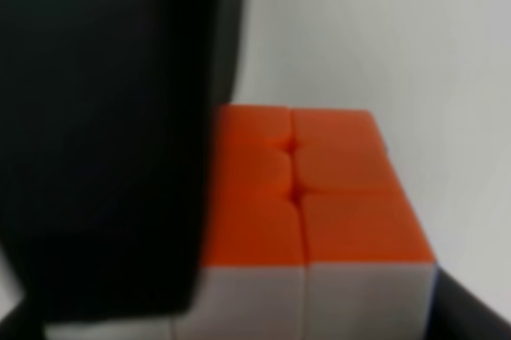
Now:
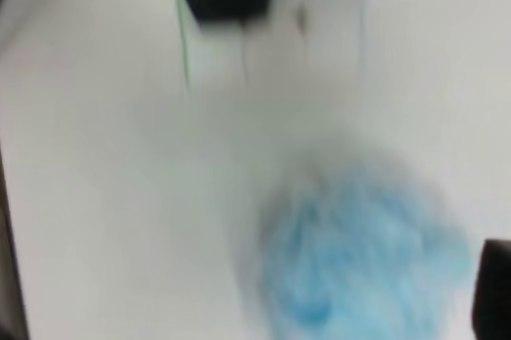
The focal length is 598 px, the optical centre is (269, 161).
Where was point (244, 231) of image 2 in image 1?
out of view
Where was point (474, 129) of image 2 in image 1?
[508, 291]
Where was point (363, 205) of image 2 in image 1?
out of view
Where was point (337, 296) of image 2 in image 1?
out of view
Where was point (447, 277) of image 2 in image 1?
out of view
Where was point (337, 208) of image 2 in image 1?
out of view
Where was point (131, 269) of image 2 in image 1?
out of view
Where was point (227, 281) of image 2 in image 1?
out of view
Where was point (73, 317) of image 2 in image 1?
out of view
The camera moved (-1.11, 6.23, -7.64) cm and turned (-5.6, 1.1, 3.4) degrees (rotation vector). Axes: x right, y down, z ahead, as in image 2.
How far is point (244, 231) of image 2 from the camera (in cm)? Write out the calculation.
Match in image 1: out of view, so can't triangulate
Depth by eye ≈ 43.9 cm
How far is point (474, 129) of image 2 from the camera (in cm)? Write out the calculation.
Match in image 1: (508, 291)
Lens distortion: small
With the camera's turn undone = (508, 291) rotated by (5.6, -1.1, -3.4) degrees = (497, 217)
Disparity in y = 217 - 129 = 88 px
Pixels from centre = 217 - 161 = 56 px
Depth = (focal length × move down - pixels from centre × move ahead) / disparity = (598 × 6.23 - 56 × (-7.64)) / 88 = (3725.54 - (-427.84)) / 88 = 4153.38 / 88 = 47.2 cm
